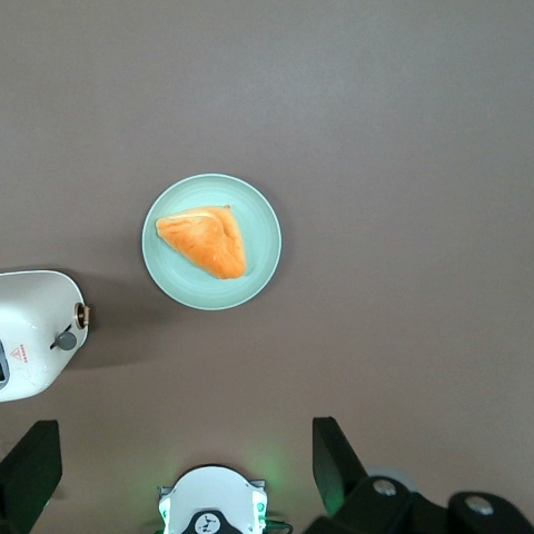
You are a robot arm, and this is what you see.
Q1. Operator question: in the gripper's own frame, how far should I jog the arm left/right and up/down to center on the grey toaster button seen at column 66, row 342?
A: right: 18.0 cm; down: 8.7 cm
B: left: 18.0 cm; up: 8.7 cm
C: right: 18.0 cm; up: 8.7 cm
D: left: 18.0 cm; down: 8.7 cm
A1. D

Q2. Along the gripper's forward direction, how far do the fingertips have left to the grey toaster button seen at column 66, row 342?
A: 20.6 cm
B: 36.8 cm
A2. B

